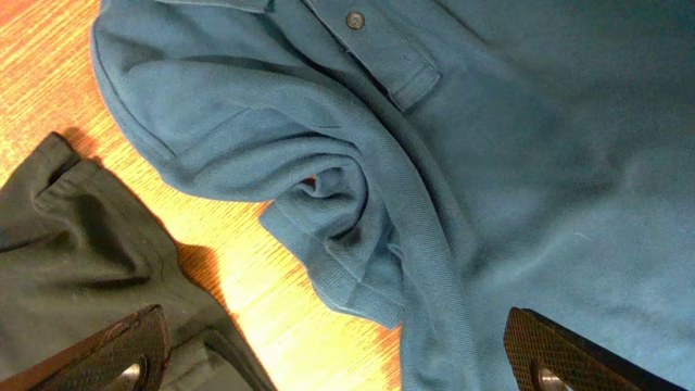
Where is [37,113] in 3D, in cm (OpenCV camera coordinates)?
(-21.5, -5.7, 24.4)

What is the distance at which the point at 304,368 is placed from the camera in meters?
0.238

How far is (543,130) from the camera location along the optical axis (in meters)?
0.238

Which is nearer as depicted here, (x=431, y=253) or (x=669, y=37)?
(x=431, y=253)

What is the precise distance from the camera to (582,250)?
23.6 cm

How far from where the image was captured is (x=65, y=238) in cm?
24.0

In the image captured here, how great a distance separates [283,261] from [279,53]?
140mm

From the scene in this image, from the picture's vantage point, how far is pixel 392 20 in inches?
9.50

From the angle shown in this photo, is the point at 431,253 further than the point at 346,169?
No

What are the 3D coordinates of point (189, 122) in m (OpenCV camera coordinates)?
(-0.102, -0.047, 0.230)

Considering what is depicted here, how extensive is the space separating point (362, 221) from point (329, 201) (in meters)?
0.024

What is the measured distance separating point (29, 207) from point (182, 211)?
106 millimetres

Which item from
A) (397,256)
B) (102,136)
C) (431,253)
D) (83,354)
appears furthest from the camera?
(102,136)

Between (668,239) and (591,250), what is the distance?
0.165ft

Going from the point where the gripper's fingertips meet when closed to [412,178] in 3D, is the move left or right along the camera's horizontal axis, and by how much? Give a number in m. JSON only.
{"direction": "right", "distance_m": 0.038}

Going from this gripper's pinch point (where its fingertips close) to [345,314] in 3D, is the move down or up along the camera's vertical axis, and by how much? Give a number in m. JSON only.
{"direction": "down", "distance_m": 0.043}

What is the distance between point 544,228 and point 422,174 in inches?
3.71

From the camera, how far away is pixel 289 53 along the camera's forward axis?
235mm

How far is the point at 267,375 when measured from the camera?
23.8 centimetres

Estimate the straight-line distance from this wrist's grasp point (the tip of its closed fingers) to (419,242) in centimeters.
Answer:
11.2

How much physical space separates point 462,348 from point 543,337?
0.449 ft

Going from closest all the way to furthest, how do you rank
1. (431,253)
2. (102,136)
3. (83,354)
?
(83,354), (431,253), (102,136)

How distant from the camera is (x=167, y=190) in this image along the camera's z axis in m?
0.242

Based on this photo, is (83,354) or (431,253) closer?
(83,354)

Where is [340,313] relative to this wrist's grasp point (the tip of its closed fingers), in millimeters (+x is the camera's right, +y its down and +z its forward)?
(-2, 41, 129)

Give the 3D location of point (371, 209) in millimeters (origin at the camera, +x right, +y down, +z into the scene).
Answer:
(17, 9, 217)

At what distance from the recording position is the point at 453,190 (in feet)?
0.778
